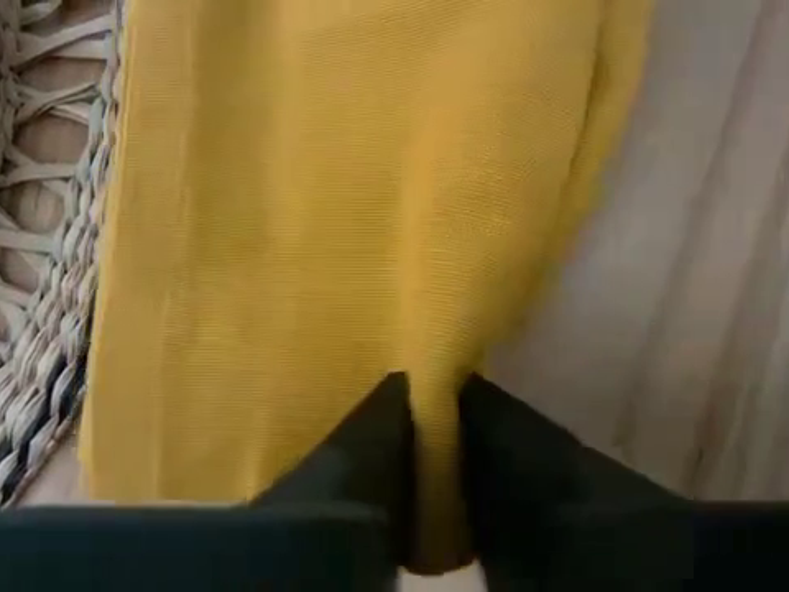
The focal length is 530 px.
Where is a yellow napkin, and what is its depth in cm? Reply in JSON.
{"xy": [369, 138], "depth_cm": 11.7}
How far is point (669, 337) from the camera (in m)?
0.10
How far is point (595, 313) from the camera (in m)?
0.10
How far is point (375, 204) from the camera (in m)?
0.12
